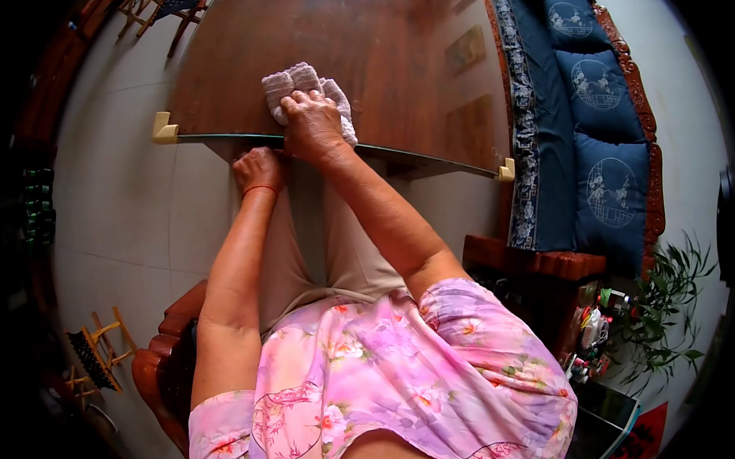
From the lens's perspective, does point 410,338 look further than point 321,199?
No

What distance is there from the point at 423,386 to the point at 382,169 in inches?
33.84

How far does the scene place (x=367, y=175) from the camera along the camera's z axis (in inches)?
12.21

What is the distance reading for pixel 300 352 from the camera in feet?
0.841

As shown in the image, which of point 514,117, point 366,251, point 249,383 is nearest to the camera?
point 249,383

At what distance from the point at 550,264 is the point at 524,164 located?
0.380m

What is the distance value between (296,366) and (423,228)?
0.763ft

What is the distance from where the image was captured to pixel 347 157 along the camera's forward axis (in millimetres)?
304

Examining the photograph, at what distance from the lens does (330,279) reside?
497 millimetres

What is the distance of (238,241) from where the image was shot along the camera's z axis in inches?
10.85

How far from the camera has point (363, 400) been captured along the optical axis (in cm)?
19.1

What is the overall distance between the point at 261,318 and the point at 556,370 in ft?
1.383

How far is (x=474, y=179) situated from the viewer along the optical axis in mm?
1066

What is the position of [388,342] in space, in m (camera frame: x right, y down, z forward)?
(0.023, 0.124, 0.244)

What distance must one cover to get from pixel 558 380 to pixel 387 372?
170mm

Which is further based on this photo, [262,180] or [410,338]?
[262,180]

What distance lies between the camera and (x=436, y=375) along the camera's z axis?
19.5cm

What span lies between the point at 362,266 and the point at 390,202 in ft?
0.570

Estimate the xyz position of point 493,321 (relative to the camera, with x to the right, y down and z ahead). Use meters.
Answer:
(0.125, 0.092, 0.204)

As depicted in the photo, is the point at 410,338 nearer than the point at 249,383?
No

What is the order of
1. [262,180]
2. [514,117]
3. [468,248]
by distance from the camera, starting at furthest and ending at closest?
[468,248], [514,117], [262,180]

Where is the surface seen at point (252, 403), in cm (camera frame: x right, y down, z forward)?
(-10.7, 16.2, 16.2)

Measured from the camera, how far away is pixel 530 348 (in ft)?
0.541
